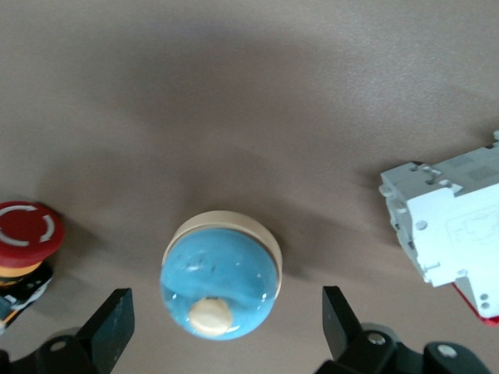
Work out how much the end effector should move sideways and vertically to point at the white moulded plastic breaker block.
0.087 metres to the right and 0.053 metres up
Relative to my gripper, is the red emergency button near <22, 233> on the left or the right?
left
Up-down offset from the TCP line to the red emergency button near <22, 233>, per the wrist camera?
0.032 metres up
